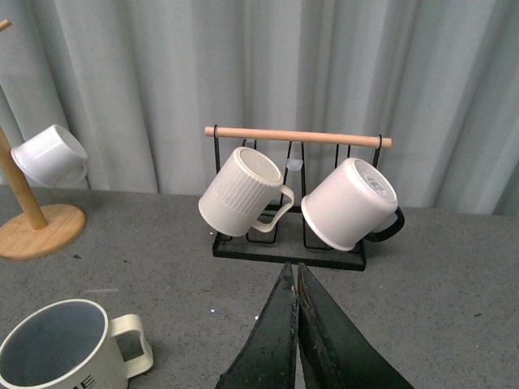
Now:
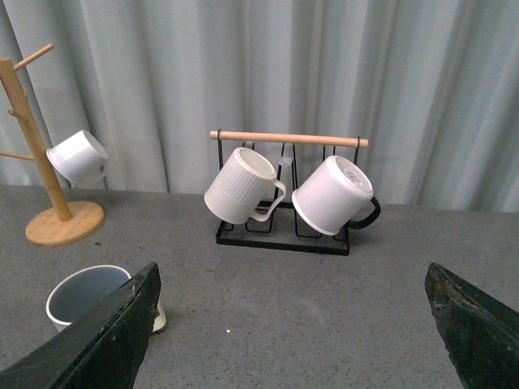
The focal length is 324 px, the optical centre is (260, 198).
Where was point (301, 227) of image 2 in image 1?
[310, 237]
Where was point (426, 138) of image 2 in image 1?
[451, 134]
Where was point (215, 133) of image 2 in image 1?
[211, 129]
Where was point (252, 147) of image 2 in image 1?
[254, 146]
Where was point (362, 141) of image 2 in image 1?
[384, 140]
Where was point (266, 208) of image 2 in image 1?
[270, 214]
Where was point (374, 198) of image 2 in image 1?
[398, 210]
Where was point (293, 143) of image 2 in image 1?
[302, 141]
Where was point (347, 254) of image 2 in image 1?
[363, 269]
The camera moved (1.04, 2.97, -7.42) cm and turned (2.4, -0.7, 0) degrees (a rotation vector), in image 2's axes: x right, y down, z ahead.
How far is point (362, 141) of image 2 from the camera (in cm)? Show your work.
In image 1: (384, 140)
Lens distortion: small
With the camera's turn undone = (384, 140) rotated by (-2.4, 0.7, 0) degrees = (388, 154)
Parallax in x = 388 - 362 = 26 px
Pixels from centre = 388 - 260 = 128 px
Depth = (focal length * move right - pixels from centre * move ahead) / parallax = (324 * 1.04 - 128 * (-7.42)) / 26 = (336.96 - (-949.76)) / 26 = 1286.72 / 26 = 49.5 cm
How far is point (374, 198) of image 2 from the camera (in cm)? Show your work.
In image 1: (398, 210)
Lens distortion: small
With the camera's turn undone = (398, 210) rotated by (-2.4, 0.7, 0) degrees = (403, 224)
Parallax in x = 403 - 374 = 29 px
Pixels from centre = 403 - 260 = 143 px
Depth = (focal length * move right - pixels from centre * move ahead) / parallax = (324 * 1.04 - 143 * (-7.42)) / 29 = (336.96 - (-1061.06)) / 29 = 1398.02 / 29 = 48.2 cm
